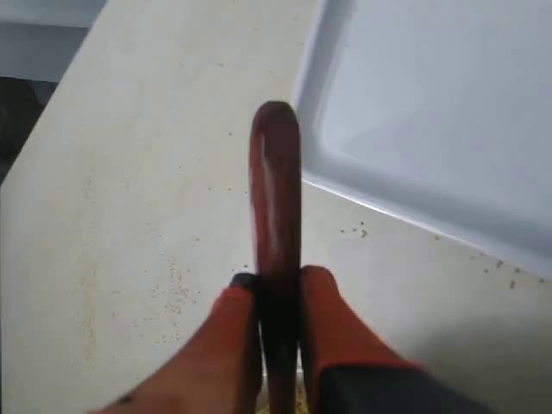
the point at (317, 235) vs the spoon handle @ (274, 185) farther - the point at (317, 235)
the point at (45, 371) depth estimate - 513 mm
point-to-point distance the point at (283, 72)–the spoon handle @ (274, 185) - 185 mm
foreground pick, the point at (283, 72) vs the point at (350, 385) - the point at (350, 385)
